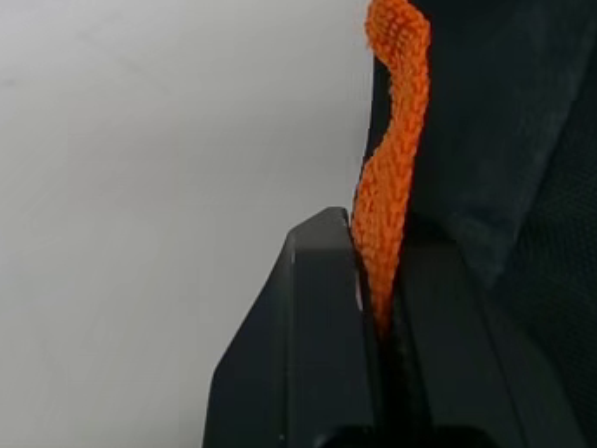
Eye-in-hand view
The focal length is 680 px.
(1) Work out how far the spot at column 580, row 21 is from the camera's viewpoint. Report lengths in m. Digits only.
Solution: 0.124
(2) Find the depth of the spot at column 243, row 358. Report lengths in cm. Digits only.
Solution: 6.6
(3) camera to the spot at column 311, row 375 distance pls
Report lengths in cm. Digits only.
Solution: 6.2
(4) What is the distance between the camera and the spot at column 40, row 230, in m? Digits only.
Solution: 0.123
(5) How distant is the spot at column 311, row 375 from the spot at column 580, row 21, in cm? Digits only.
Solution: 9.5
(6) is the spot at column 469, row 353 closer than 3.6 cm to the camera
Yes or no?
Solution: no
